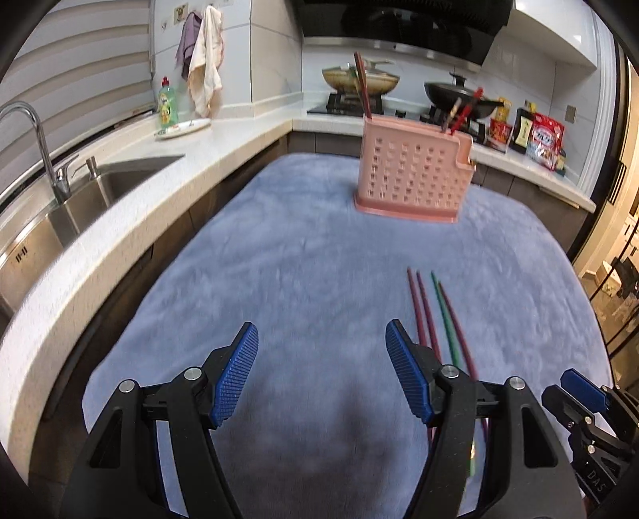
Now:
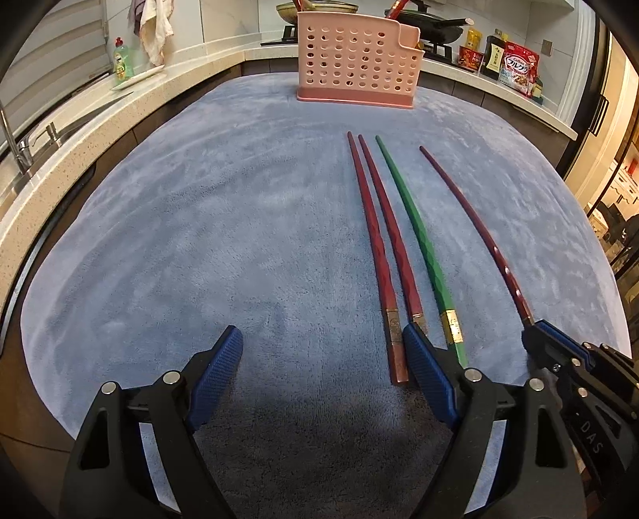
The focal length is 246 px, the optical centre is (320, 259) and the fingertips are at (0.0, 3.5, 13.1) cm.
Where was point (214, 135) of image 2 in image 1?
[284, 252]
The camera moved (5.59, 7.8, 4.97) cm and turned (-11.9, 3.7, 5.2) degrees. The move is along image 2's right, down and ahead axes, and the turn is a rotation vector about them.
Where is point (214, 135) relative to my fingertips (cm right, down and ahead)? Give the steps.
Same point in image 1: (284, 252)
Lens distortion: too large to triangulate
Estimated depth ~ 23.8 cm
Right of the camera ~ -12.2 cm
Down from the camera ~ -14.3 cm
Offset = (right, down, depth) - fingertips = (-12.2, -14.3, 23.8) - (0.0, 3.5, 13.1) = (-12.2, -17.8, 10.7) cm
Would closing now pinch that exact spot? no
